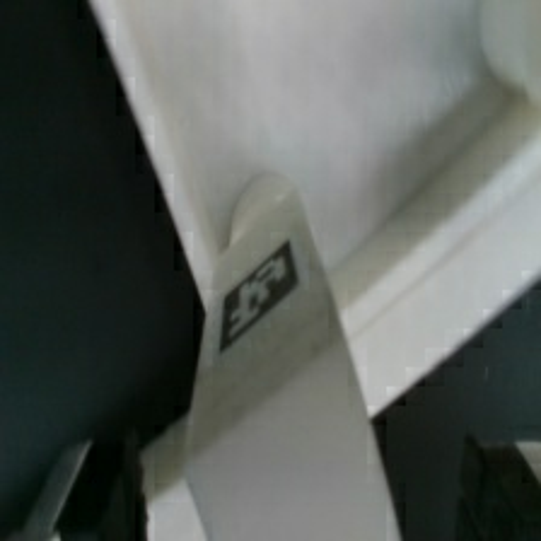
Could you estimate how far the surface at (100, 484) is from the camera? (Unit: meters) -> 0.073 m.
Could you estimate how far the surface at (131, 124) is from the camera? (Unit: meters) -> 0.149 m.
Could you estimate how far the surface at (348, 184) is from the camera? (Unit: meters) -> 0.160 m.
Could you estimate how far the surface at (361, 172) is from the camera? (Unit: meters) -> 0.160 m.
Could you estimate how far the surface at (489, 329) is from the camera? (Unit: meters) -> 0.181 m.
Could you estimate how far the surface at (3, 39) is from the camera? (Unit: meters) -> 0.140 m.
